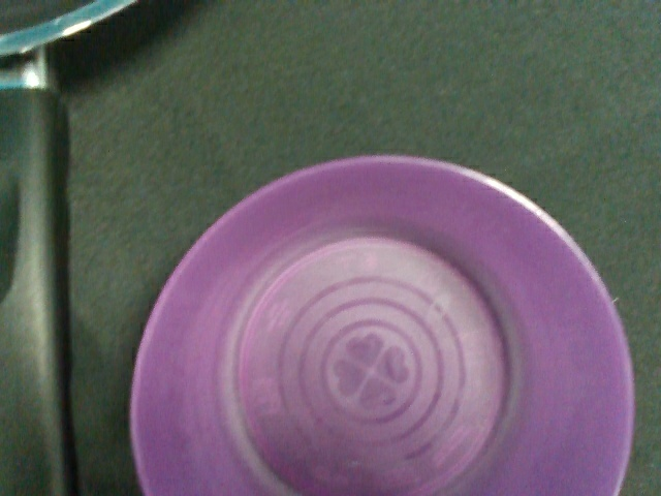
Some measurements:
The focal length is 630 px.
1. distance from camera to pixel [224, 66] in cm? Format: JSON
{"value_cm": 19.8}
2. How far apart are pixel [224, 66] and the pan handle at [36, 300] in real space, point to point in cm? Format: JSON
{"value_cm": 9.3}
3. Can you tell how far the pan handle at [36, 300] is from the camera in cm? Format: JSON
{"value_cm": 14.8}
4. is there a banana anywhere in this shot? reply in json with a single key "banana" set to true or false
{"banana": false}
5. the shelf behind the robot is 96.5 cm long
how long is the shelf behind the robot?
96.5 cm
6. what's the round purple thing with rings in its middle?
it's a purple bowl.
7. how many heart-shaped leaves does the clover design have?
four leaves
